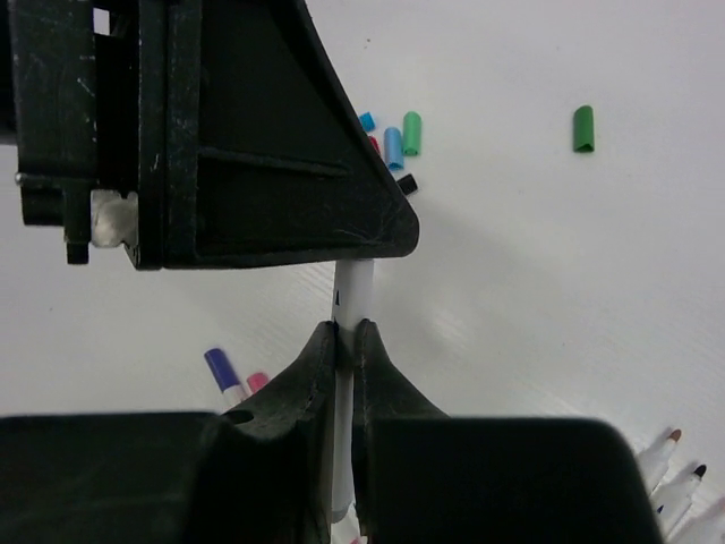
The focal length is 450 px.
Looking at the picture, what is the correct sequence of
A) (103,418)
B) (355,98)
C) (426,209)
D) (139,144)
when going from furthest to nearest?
(355,98) > (426,209) > (139,144) > (103,418)

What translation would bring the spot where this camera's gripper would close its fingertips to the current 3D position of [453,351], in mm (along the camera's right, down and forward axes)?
(60, 28, 127)

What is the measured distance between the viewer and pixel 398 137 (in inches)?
12.46

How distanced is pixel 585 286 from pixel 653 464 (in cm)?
10.3

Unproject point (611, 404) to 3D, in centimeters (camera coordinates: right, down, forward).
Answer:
(14.1, 7.3, 25.3)

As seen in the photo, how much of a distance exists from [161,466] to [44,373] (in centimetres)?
37.0

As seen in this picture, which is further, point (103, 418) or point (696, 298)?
point (696, 298)

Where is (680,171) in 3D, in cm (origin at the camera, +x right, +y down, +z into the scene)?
(20.1, -6.6, 28.1)

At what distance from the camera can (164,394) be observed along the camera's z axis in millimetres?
303

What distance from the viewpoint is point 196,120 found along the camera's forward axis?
78 millimetres

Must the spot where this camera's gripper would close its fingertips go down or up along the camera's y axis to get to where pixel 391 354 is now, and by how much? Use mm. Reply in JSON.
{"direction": "down", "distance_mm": 31}

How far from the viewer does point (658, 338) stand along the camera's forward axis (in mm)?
258

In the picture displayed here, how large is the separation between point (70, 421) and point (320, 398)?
0.175ft

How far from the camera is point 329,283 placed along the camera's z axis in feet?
0.994

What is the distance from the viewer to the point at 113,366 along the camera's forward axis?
31.6cm

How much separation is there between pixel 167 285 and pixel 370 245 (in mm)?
246

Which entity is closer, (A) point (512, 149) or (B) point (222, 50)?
(B) point (222, 50)

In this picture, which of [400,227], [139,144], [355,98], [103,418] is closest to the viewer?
[103,418]

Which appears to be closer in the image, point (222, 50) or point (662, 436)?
point (222, 50)

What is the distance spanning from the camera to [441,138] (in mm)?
318

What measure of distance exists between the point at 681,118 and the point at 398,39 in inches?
8.16

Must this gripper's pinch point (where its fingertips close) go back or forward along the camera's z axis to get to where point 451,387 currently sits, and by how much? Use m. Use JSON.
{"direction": "forward", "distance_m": 0.122}

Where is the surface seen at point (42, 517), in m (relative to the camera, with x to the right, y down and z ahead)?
(-0.022, 0.016, 0.030)

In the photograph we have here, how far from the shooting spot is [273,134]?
3.91 inches

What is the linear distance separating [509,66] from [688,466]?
0.277m

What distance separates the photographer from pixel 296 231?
0.110 metres

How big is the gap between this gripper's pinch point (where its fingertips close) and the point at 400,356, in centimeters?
13.9
